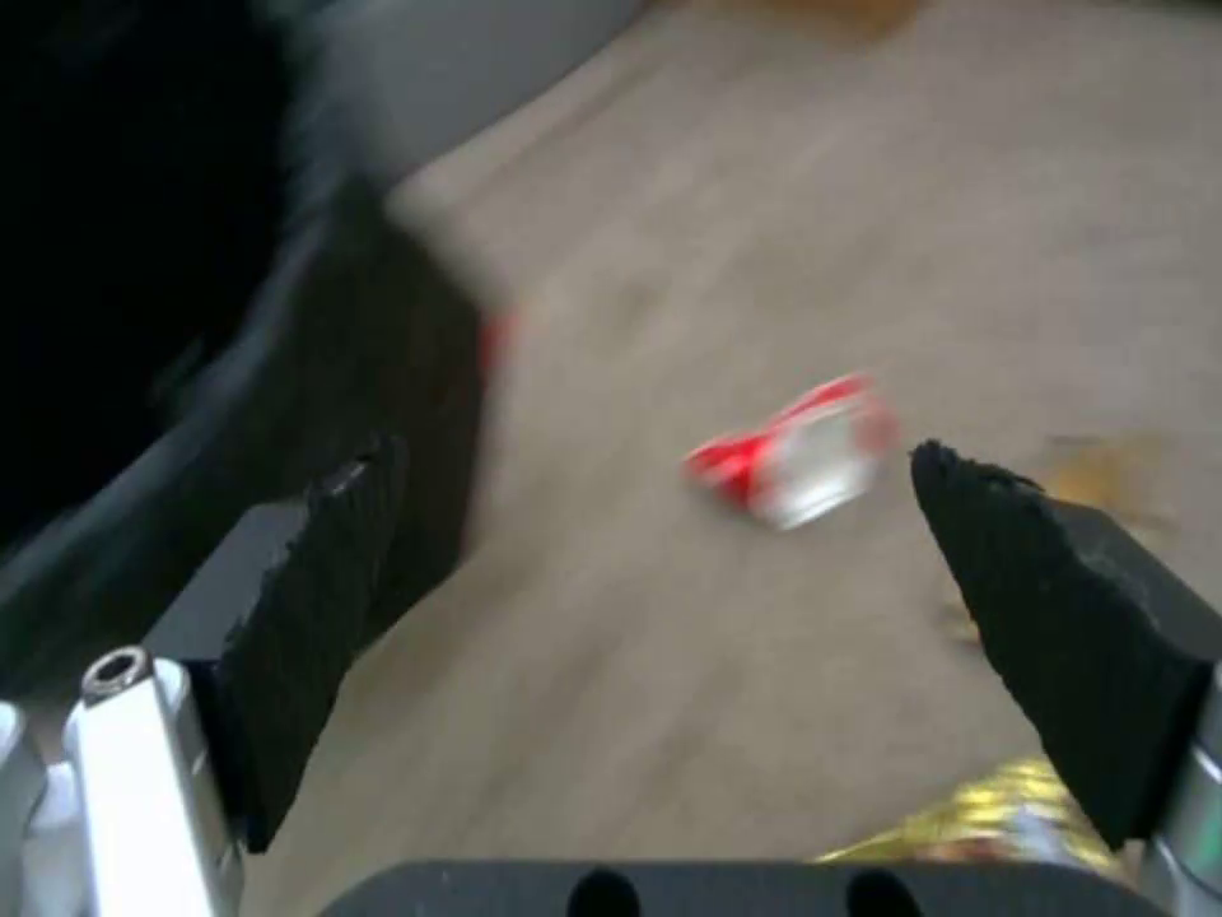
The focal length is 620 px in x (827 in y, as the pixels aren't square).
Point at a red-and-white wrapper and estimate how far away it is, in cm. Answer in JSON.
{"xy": [796, 451], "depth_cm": 52.8}
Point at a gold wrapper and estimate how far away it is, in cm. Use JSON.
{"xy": [982, 815], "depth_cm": 38.7}
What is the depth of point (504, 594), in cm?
51.9
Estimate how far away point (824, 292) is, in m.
0.678
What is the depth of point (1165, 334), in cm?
59.9
